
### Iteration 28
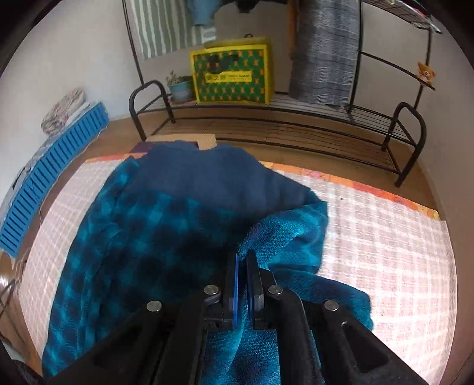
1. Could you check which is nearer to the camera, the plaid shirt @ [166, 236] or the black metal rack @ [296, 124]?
The plaid shirt is nearer the lens.
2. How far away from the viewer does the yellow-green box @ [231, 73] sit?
58.3 cm from the camera.
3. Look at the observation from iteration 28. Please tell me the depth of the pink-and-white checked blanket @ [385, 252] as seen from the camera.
Depth: 20.7 cm.
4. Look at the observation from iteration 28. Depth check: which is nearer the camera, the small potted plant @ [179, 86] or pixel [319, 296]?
That would be pixel [319, 296].

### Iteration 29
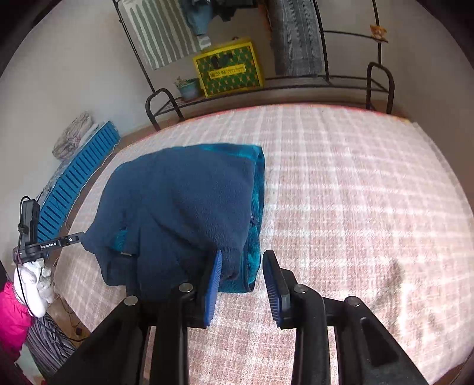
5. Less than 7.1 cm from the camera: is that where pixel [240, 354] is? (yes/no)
no
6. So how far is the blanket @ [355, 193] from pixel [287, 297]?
22.2 cm or so.
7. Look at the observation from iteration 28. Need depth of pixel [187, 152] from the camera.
I'd estimate 32.7 cm.
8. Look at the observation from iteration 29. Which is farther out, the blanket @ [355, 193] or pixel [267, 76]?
Pixel [267, 76], by depth.
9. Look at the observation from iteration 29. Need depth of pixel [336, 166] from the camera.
About 26.3 cm.
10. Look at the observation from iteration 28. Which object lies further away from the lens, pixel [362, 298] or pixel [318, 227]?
It's pixel [318, 227].
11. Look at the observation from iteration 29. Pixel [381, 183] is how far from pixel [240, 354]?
approx 30.3 cm
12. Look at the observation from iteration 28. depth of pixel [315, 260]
Roughly 19.3 cm.
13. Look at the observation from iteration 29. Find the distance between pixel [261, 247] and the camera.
That's 21.7 cm.
